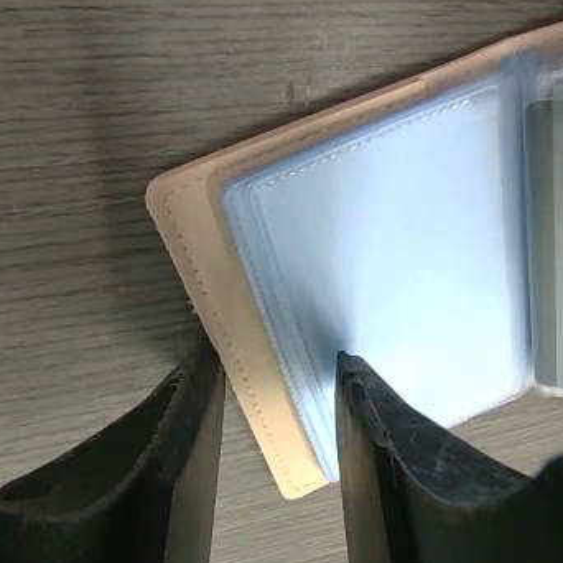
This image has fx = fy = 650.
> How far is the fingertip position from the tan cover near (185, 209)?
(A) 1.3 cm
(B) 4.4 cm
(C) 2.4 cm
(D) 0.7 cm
B
